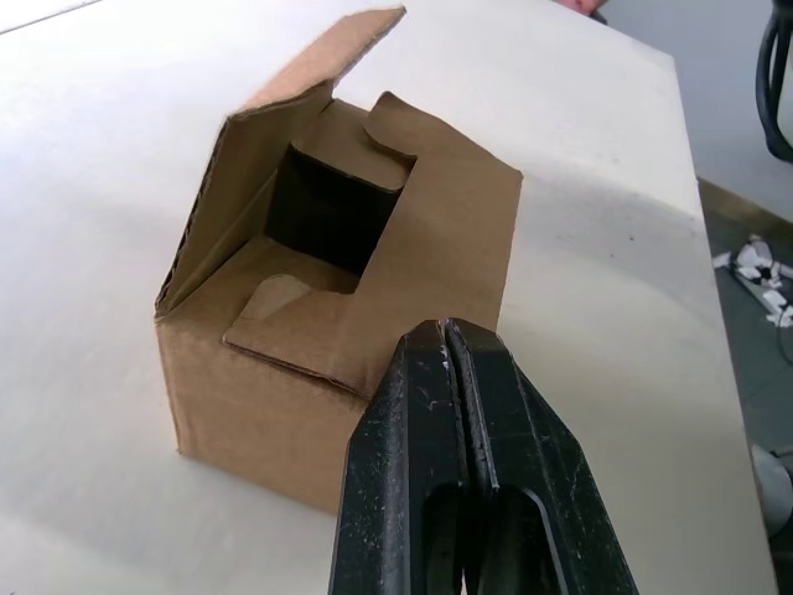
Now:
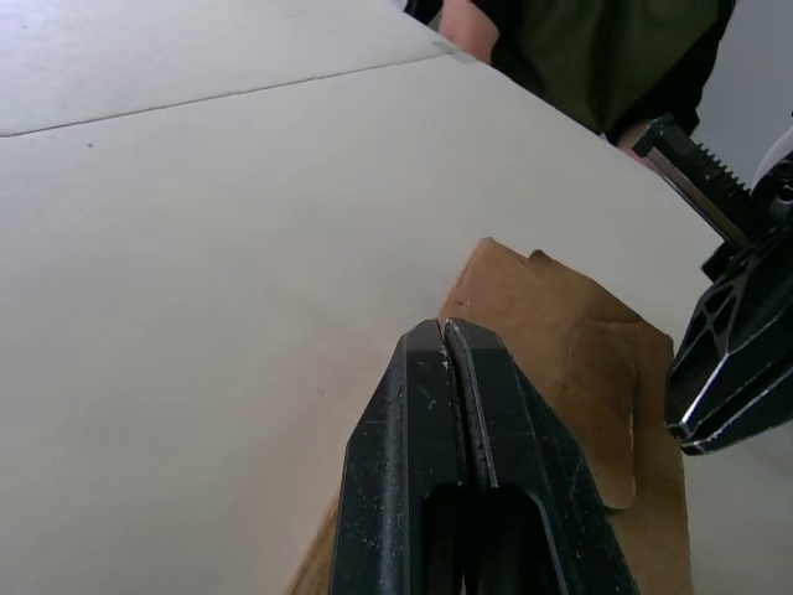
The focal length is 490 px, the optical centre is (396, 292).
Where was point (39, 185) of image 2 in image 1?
out of view
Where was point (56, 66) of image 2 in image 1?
out of view
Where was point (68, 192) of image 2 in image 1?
out of view
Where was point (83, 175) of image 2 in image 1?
out of view
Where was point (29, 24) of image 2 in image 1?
out of view
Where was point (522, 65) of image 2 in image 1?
out of view
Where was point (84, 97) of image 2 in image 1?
out of view
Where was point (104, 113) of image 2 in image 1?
out of view
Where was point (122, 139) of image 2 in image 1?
out of view
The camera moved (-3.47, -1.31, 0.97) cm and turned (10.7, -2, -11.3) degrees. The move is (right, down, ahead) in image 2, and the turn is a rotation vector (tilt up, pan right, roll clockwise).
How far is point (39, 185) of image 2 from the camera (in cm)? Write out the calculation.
In image 1: out of view, so can't triangulate
Depth ≈ 18.4 cm
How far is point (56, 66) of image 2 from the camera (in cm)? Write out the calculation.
In image 1: out of view, so can't triangulate
Depth ≈ 24.5 cm
